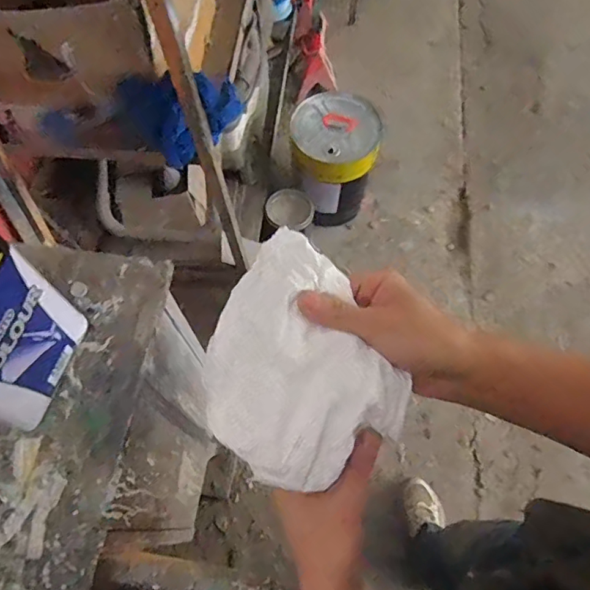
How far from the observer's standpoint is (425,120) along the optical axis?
70.36 inches

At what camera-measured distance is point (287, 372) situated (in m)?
0.334

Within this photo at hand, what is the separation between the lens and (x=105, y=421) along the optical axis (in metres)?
0.608

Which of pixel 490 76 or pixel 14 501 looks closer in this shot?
pixel 14 501

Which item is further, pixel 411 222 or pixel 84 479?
pixel 411 222

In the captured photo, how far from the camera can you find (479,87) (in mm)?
1929

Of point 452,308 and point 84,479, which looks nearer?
point 84,479

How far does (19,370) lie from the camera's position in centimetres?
53.8

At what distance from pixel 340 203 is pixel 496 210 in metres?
0.541

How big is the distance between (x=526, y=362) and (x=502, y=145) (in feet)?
5.468

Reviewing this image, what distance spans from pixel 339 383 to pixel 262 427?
6.1 centimetres

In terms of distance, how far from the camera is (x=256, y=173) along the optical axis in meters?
1.546

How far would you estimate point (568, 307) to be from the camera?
61.04 inches

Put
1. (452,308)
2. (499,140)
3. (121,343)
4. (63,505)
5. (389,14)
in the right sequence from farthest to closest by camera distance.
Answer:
(389,14)
(499,140)
(452,308)
(121,343)
(63,505)

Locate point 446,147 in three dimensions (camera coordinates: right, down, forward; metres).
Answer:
(0.529, -0.514, 1.760)

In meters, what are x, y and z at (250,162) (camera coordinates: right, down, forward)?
(-0.135, -0.400, 1.491)

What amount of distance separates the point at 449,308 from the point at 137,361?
3.843 feet

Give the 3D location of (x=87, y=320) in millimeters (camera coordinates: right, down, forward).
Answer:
(-290, 36, 671)

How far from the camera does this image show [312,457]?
0.326m

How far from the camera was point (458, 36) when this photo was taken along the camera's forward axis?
6.487ft

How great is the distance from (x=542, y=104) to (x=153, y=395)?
1754 mm

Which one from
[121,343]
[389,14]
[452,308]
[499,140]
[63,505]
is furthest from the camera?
[389,14]

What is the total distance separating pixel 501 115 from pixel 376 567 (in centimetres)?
158.6
